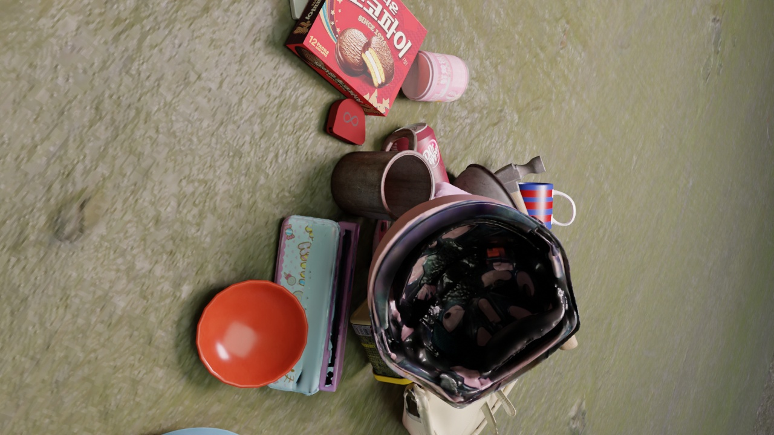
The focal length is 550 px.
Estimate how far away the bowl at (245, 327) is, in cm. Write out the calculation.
Opposite edges: (195, 334), (307, 333)
True size ≈ 12.7 cm
Size in the image = √((307 - 195)² + (334 - 333)²) = 112 px
Depth = focal length × true size / size in the image = 550 × 12.7 / 112 = 62.4 cm
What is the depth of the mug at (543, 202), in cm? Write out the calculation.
Opposite edges: (518, 183), (573, 222)
True size ≈ 11.3 cm
Size in the image = √((573 - 518)² + (222 - 183)²) = 67 px
Depth = focal length × true size / size in the image = 550 × 11.3 / 67 = 92.8 cm
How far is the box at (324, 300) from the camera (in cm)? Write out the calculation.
Opposite edges: (320, 218), (299, 392)
True size ≈ 22.0 cm
Size in the image = √((320 - 299)² + (392 - 218)²) = 175 px
Depth = focal length × true size / size in the image = 550 × 22.0 / 175 = 69.1 cm
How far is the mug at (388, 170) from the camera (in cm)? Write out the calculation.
Opposite edges: (336, 203), (428, 160)
True size ≈ 13.0 cm
Size in the image = √((428 - 336)² + (203 - 160)²) = 102 px
Depth = focal length × true size / size in the image = 550 × 13.0 / 102 = 70.1 cm
